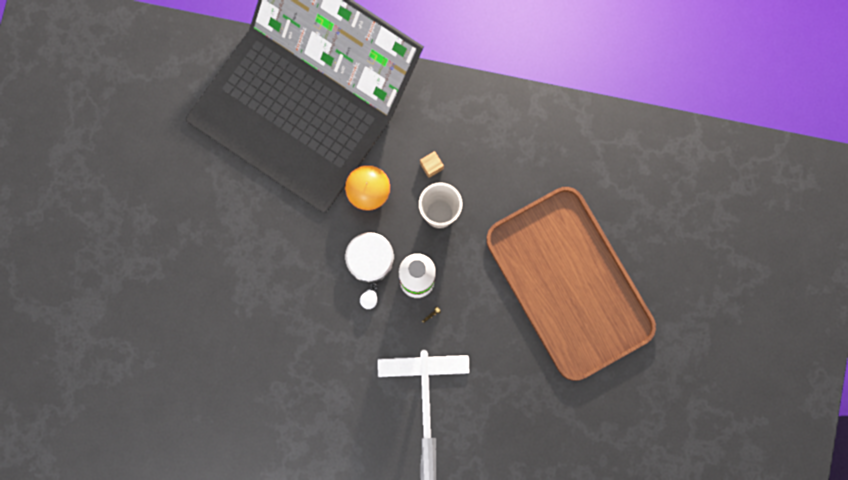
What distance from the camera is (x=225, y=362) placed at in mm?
2297

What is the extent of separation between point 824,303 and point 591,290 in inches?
16.47

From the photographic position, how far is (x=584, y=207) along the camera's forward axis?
232.6 cm

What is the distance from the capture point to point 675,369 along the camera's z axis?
2298mm

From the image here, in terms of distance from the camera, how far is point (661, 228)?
233.6cm

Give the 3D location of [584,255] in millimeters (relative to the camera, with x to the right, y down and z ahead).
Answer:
(289, 28, 2325)

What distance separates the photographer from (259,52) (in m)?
2.370

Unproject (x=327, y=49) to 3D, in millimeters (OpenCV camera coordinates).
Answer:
(-173, -341, 2314)

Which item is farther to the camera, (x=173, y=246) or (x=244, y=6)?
(x=244, y=6)

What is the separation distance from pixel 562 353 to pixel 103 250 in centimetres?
84.4

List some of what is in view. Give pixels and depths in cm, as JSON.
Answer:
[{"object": "tray", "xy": [570, 283], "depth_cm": 231.7}, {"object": "bulb", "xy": [369, 297], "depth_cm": 228.6}]

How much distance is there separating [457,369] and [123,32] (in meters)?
0.873

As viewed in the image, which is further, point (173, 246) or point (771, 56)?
point (771, 56)

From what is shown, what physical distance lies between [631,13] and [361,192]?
1.337 meters

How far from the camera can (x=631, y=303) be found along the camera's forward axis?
7.586ft

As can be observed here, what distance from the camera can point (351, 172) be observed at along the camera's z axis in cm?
233.7

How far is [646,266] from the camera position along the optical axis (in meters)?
2.325
